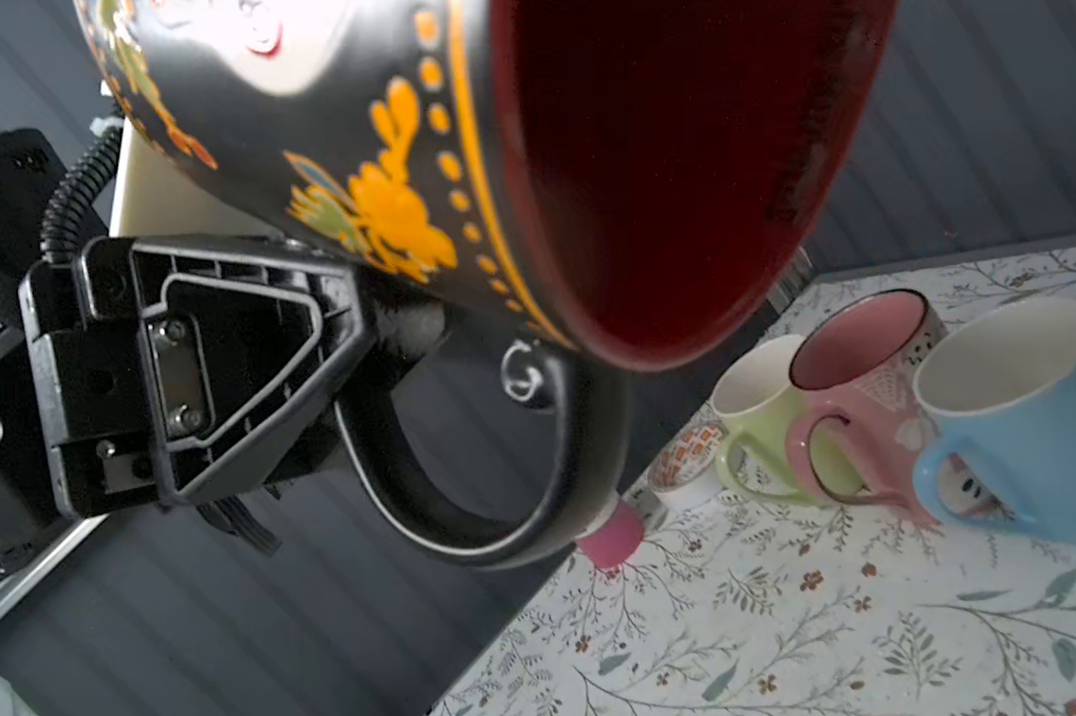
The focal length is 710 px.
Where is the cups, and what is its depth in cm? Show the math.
Location: (1018, 422)
Opposite edges: (1012, 531), (1053, 296)
Size in the image = √((1053 − 1012)² + (531 − 296)²) = 239 px
True size ≈ 12.0 cm
Depth = focal length × true size ÷ size in the image = 710 × 12.0 ÷ 239 = 35.6 cm
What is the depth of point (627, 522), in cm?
67.7
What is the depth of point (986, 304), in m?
0.570
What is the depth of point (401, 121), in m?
0.074
